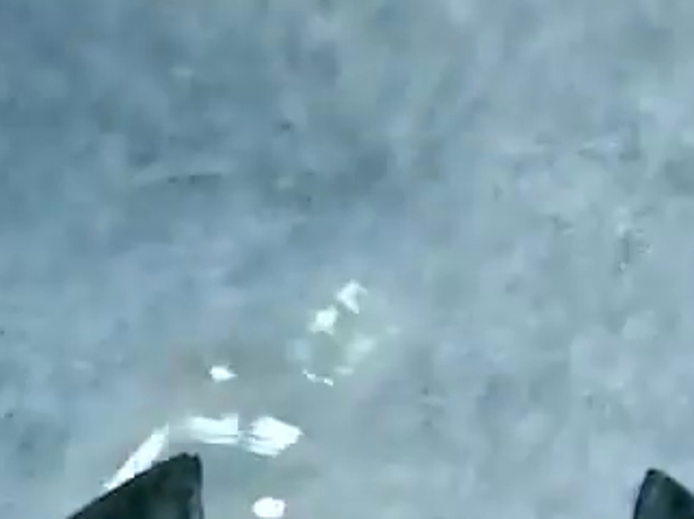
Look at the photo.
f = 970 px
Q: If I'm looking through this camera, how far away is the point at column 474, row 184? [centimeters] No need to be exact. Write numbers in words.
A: sixteen centimetres
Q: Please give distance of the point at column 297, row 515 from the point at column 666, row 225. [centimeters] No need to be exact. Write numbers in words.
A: eight centimetres
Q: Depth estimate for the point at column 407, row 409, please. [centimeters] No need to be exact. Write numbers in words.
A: seventeen centimetres
